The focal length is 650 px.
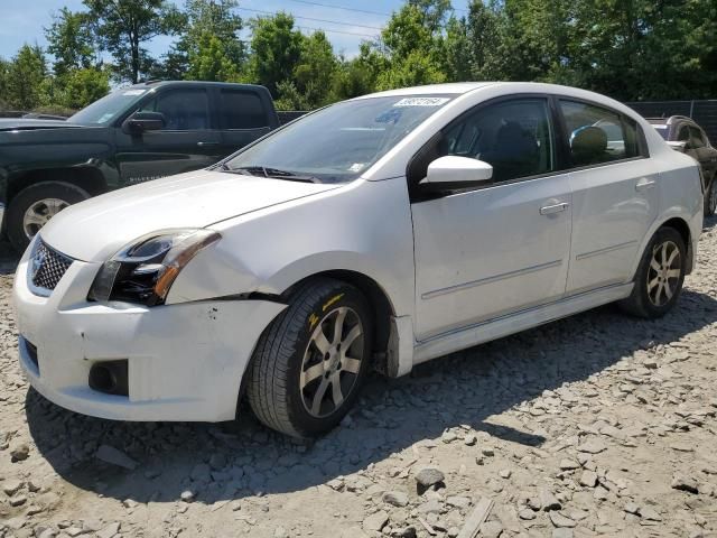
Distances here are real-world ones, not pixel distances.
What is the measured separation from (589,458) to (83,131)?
221 inches

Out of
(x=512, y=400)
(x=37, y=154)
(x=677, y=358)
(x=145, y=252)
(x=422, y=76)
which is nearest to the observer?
(x=145, y=252)

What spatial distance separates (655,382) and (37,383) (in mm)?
3166

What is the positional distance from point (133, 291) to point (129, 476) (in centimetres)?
78

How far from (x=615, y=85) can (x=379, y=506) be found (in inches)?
1143

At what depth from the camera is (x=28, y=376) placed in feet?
9.34

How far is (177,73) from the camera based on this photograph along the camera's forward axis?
180ft

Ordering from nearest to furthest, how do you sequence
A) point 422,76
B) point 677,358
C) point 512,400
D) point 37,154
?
point 512,400 → point 677,358 → point 37,154 → point 422,76

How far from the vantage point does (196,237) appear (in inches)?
101

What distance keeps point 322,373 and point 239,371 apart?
0.42 metres

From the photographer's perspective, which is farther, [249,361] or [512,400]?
[512,400]

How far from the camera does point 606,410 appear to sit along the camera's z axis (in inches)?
131

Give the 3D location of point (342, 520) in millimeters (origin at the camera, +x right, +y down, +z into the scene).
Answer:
(-60, 929, 2418)

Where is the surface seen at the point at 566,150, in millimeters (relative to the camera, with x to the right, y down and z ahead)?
(1235, -702, 3889)

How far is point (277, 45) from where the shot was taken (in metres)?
41.8

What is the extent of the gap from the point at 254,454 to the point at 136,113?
16.6ft

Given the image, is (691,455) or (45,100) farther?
(45,100)

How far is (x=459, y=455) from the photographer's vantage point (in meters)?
2.85

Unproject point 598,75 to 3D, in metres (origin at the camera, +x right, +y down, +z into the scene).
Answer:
(10.12, -8.14, 27.58)

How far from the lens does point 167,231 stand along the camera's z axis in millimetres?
2637

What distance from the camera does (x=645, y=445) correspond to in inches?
118

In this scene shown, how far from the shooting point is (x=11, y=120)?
6.59 meters
